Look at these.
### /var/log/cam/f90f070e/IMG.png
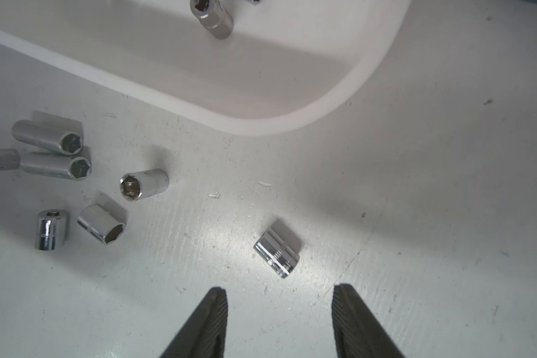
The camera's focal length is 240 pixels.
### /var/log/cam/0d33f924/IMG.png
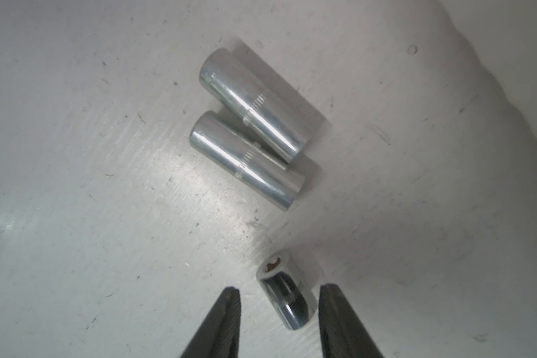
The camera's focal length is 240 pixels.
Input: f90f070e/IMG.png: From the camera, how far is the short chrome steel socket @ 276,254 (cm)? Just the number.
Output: 15.1
